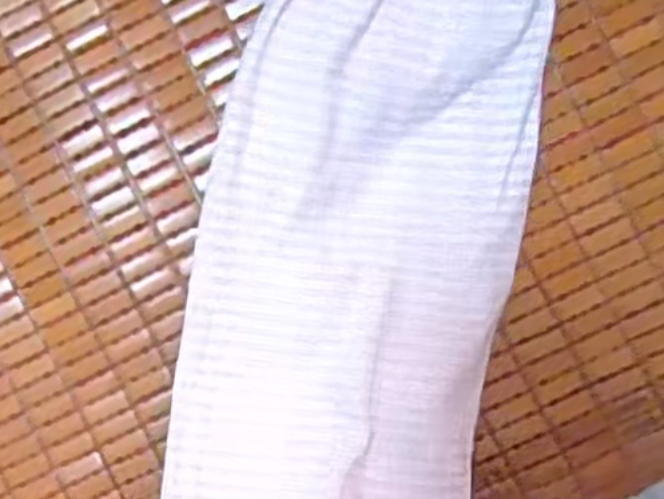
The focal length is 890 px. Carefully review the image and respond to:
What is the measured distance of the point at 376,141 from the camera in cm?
52.9

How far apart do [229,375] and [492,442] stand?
0.17 metres

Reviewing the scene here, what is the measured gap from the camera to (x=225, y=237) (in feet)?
1.73

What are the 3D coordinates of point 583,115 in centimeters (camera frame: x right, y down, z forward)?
(14.8, -7.9, 56.3)

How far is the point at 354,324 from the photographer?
52.8cm

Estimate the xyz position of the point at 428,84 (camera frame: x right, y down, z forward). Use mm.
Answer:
(54, -93, 528)

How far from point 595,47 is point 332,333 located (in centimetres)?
23.1

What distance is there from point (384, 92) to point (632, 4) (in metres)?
0.16

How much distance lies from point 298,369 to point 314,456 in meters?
0.05

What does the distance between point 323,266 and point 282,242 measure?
0.03 m

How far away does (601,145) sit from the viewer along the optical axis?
1.850ft

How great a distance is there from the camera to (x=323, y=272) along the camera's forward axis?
0.53m

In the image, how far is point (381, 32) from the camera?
0.52 meters

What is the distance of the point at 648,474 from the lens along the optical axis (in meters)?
0.59

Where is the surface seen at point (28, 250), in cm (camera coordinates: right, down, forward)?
(-19.2, 0.0, 54.8)

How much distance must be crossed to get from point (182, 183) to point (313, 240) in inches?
3.72

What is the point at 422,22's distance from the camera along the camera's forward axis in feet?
1.71

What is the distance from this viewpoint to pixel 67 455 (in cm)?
55.2
